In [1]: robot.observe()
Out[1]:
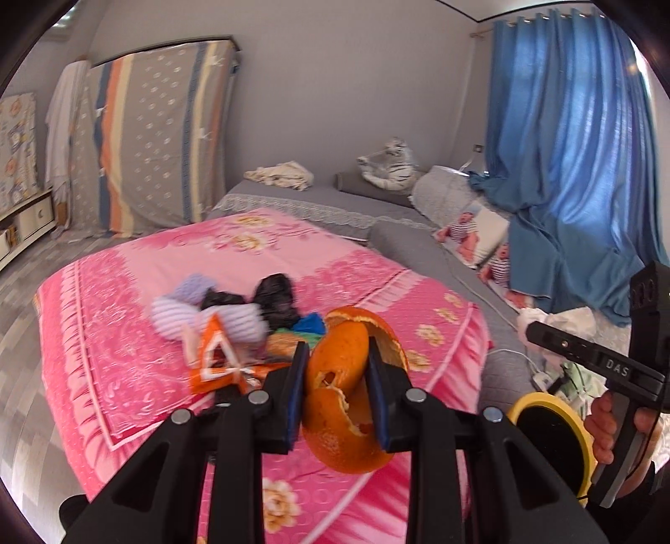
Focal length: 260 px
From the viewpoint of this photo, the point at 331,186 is 2.21 m away.
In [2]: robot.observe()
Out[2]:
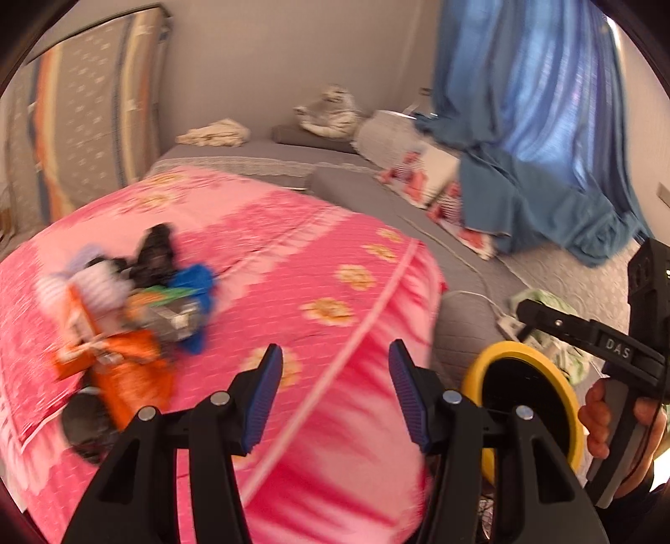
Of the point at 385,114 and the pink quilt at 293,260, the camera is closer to the pink quilt at 293,260.
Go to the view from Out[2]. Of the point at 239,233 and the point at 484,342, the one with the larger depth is the point at 484,342.
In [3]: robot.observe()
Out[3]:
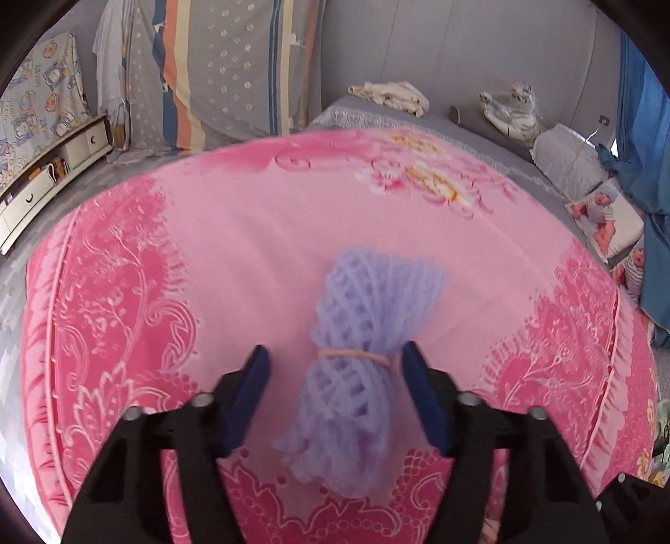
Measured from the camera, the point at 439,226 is 0.22 m away.
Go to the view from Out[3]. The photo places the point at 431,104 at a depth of 1.55 m.
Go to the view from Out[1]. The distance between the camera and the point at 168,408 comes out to 0.21 m.
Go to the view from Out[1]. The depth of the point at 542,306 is 0.84 m.
